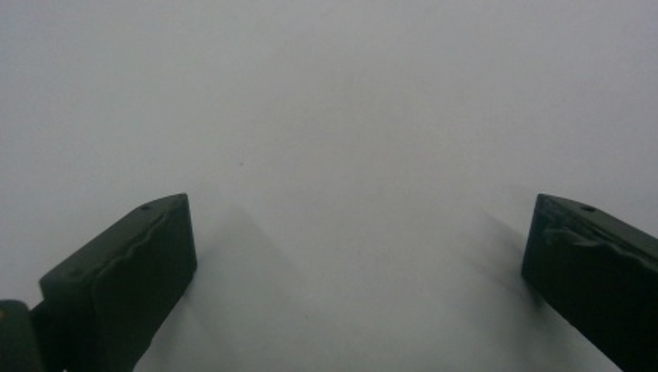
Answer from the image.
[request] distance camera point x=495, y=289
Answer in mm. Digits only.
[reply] 96
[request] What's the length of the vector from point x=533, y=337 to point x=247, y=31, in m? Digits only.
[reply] 0.146
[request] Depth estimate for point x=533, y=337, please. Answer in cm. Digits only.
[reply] 9.1
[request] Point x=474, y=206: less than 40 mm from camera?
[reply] nope
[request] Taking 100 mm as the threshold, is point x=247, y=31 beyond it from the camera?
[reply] yep
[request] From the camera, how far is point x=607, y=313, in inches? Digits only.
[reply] 2.5
